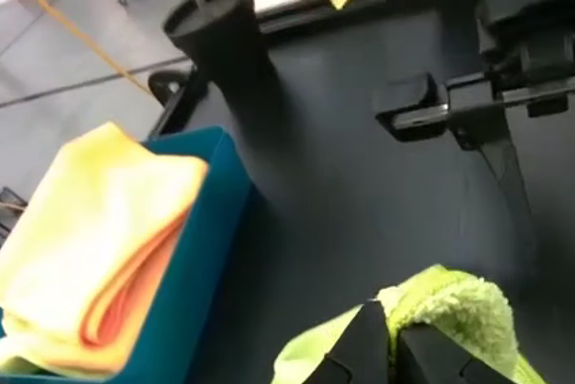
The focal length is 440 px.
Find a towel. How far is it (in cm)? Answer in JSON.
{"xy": [76, 270], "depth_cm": 33.3}
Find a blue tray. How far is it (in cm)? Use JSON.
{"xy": [151, 377], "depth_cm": 30.8}
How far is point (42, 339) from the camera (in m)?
0.33
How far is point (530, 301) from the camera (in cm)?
28.7
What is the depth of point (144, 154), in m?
0.41
